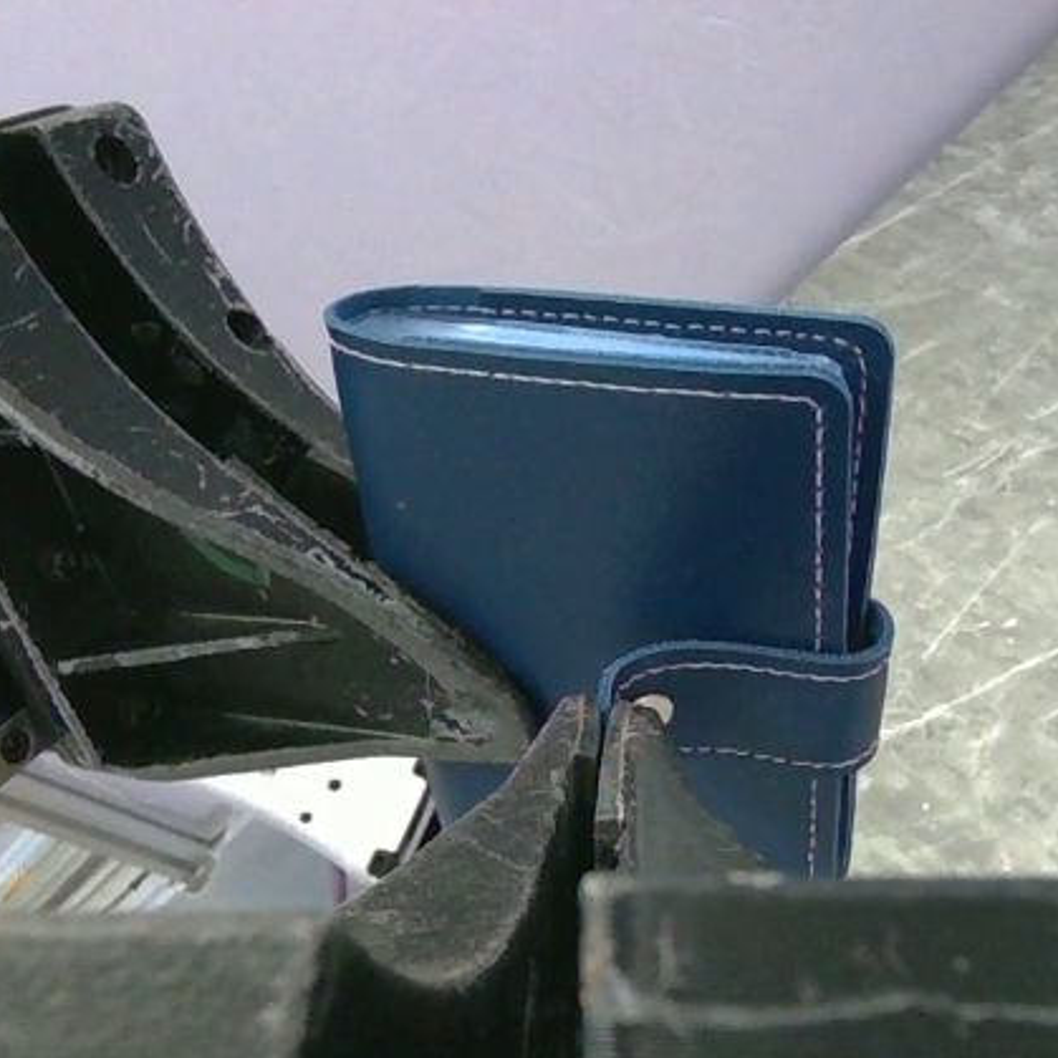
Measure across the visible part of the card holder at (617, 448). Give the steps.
Physical size ≈ 7.3 cm
Edge pixels: (376, 560), (872, 598)
Apparent size = √((872 − 376)² + (598 − 560)²) = 497 px
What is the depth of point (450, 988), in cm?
4.5
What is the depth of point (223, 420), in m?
0.174
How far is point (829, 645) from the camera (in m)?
0.148
